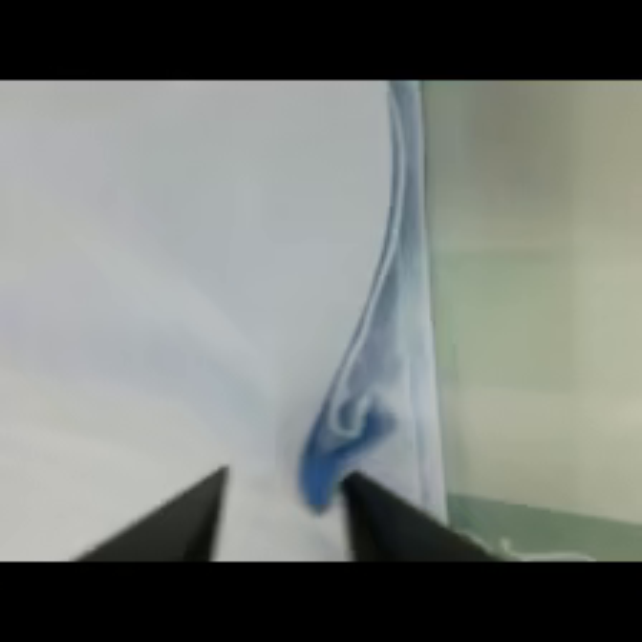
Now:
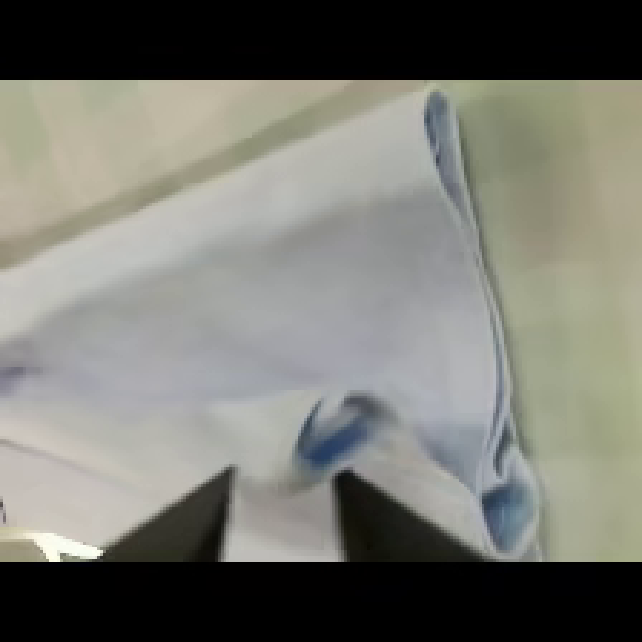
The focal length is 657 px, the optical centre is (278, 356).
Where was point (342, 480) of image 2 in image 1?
on the gripper
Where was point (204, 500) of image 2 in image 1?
on the gripper
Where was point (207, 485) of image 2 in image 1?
on the gripper
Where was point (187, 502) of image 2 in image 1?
on the gripper
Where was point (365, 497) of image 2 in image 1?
on the gripper
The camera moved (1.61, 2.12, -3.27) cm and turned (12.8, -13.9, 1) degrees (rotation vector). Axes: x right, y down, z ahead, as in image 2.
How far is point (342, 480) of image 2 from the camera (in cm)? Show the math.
In image 1: it moves with the camera, so can't triangulate
Depth ≈ 18.3 cm
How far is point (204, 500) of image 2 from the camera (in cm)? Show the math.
In image 1: it moves with the camera, so can't triangulate
Depth ≈ 16.5 cm
